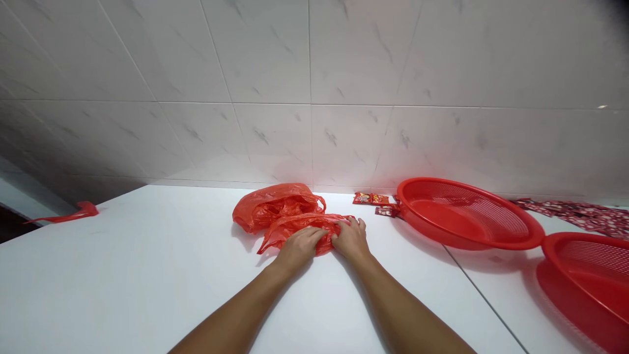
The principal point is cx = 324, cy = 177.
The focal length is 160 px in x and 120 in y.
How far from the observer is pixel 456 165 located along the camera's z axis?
0.611 m

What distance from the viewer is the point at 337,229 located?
18.86 inches

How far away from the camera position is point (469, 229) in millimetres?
500

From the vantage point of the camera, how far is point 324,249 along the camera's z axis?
410 mm

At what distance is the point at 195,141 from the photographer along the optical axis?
1.970ft

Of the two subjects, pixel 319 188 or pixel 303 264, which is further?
pixel 319 188

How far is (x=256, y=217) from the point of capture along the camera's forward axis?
1.374 ft

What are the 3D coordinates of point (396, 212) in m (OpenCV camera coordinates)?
(0.273, 0.177, 0.586)

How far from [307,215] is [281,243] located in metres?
0.122

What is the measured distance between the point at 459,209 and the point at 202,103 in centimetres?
104.2

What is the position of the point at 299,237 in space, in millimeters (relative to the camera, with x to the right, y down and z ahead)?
(-59, 189, 364)

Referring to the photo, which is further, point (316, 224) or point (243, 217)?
point (316, 224)

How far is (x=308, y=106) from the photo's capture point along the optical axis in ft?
1.583

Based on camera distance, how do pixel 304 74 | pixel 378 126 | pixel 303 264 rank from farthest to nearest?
pixel 378 126, pixel 304 74, pixel 303 264

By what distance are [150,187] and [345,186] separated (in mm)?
1863

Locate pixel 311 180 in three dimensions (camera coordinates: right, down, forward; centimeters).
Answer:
(-5.7, 2.2, 67.5)

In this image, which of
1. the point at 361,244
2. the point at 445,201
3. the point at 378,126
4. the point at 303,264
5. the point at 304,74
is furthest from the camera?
the point at 445,201

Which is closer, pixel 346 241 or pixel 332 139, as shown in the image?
pixel 346 241

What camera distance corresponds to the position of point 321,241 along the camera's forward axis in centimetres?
44.6

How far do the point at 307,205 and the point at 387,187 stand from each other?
0.371 meters

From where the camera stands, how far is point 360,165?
2.015ft

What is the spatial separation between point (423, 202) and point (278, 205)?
573mm

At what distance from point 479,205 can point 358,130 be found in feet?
2.098
